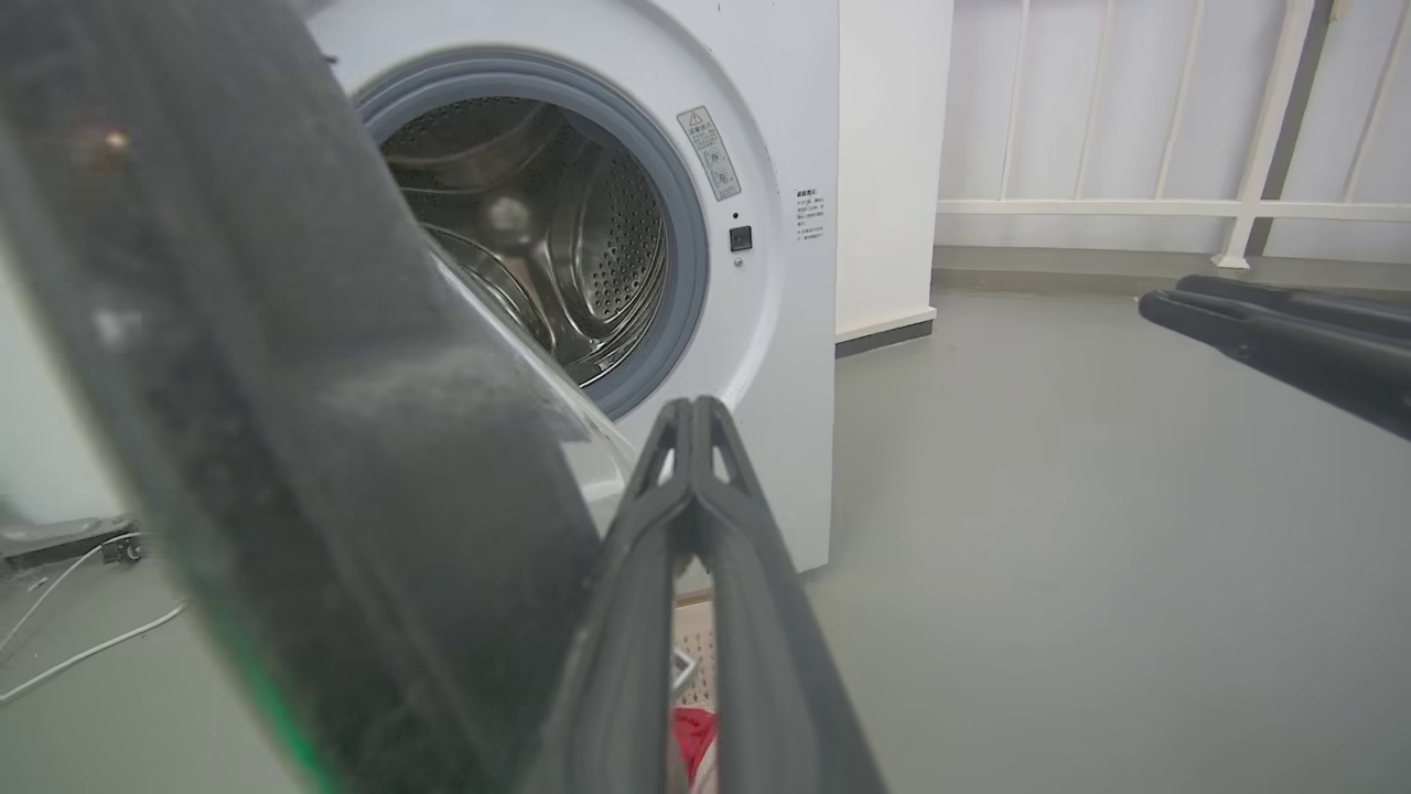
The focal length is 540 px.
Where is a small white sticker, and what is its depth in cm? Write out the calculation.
Location: (698, 125)
Edges: (690, 111), (731, 195)
Span in the image = sqrt((731 - 690)^2 + (195 - 111)^2) = 93 px
Real span: about 8.0 cm
Distance from the camera = focal length * real span / span in the image = 540 * 8.0 / 93 = 46.5 cm
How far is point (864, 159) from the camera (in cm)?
115.8
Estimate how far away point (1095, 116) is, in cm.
149.8
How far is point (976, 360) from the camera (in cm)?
125.5
